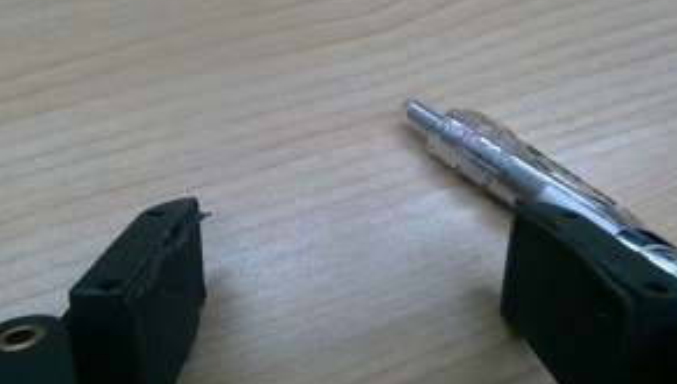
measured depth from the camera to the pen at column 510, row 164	11.4 cm.
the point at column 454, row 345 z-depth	10.2 cm.
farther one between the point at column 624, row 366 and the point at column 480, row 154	The point at column 480, row 154.
